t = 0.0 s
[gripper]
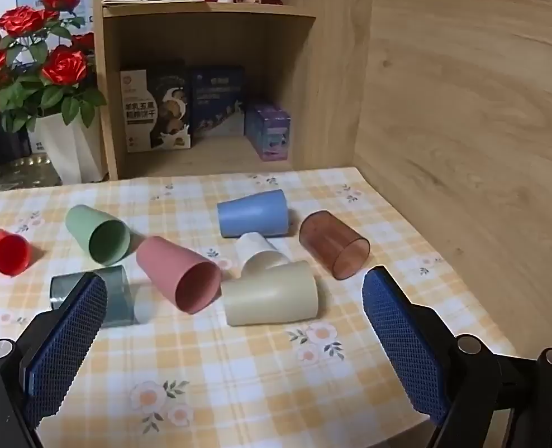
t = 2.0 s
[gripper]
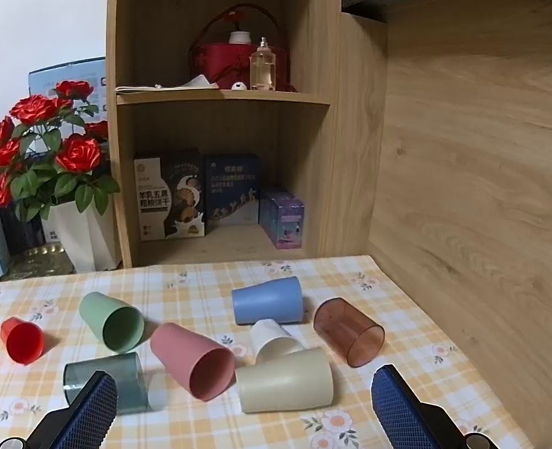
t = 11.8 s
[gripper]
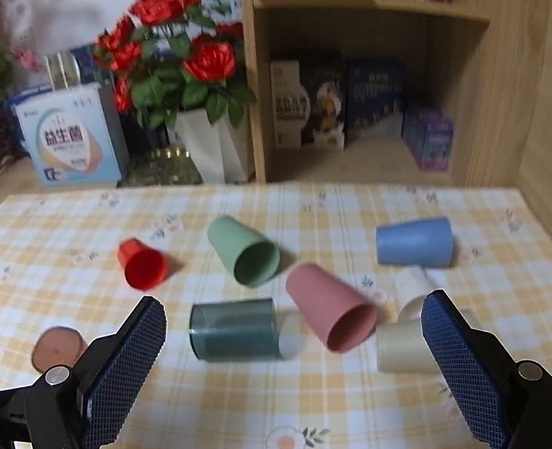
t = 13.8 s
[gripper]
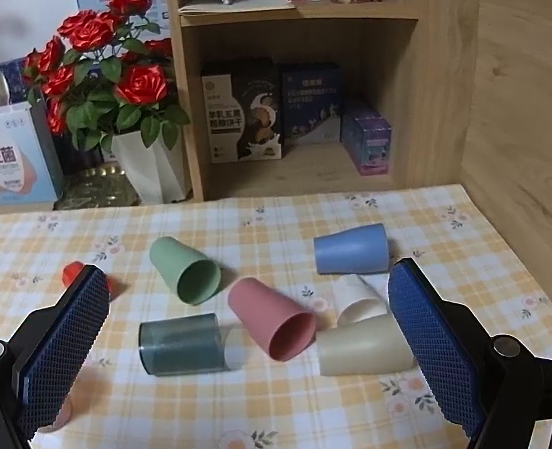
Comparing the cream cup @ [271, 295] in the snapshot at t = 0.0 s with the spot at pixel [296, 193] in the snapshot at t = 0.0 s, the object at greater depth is the spot at pixel [296, 193] in the snapshot at t = 0.0 s.
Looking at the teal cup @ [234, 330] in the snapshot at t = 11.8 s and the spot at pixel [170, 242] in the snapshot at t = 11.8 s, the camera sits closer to the teal cup @ [234, 330] in the snapshot at t = 11.8 s.
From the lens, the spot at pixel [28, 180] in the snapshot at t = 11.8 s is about eighty-seven centimetres away.
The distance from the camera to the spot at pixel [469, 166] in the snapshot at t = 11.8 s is sixty-three centimetres.
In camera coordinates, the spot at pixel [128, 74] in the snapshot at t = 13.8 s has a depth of fifty-five centimetres.
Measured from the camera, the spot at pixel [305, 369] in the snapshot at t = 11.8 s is thirty-eight centimetres away.
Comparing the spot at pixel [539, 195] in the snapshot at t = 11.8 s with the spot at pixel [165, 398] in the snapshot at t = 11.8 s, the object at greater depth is the spot at pixel [539, 195] in the snapshot at t = 11.8 s.
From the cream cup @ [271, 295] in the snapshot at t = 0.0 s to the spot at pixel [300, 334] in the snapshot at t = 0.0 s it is seven centimetres.
